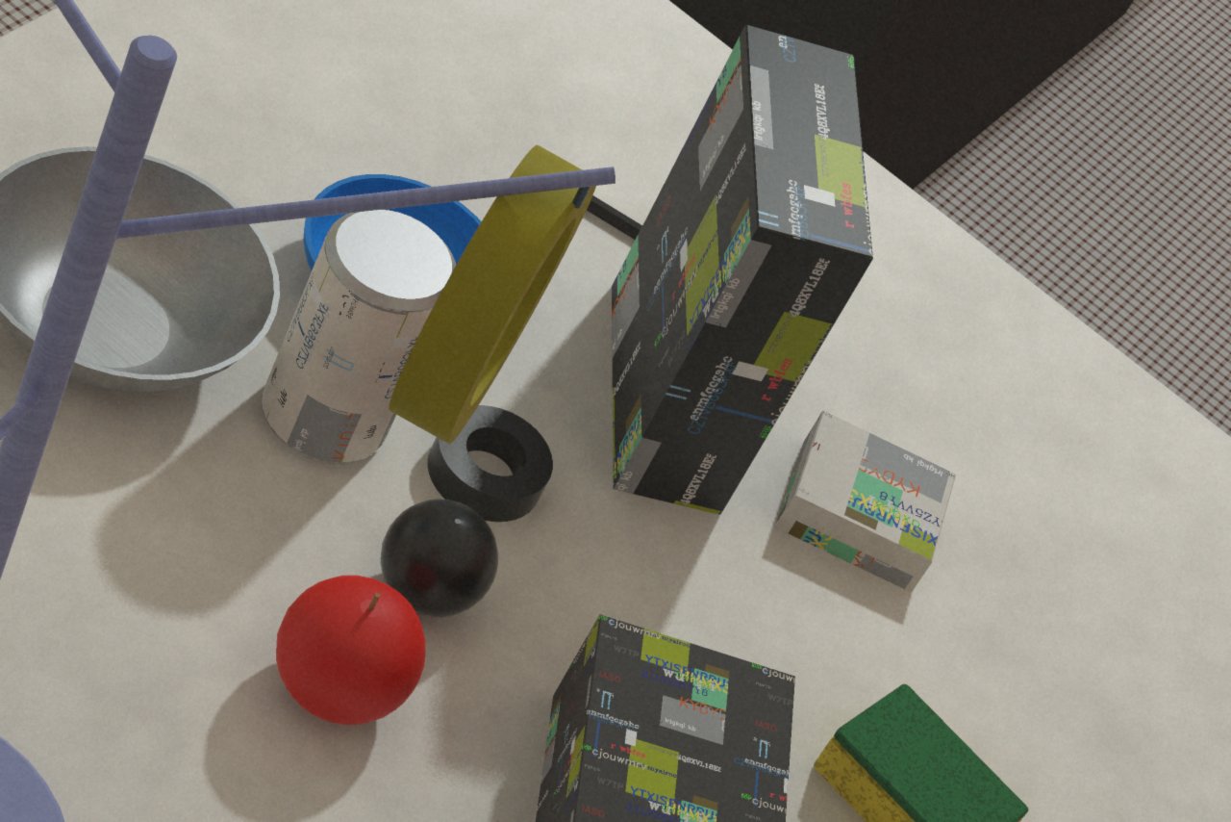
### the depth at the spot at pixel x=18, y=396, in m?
1.05 metres

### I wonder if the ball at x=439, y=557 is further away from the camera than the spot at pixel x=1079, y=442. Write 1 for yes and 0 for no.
0

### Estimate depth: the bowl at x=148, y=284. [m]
1.53 metres

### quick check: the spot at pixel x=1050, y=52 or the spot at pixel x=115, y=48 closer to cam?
the spot at pixel x=115, y=48

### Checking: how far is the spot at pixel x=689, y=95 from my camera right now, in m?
1.79 metres

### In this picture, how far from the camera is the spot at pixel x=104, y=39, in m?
1.64 metres

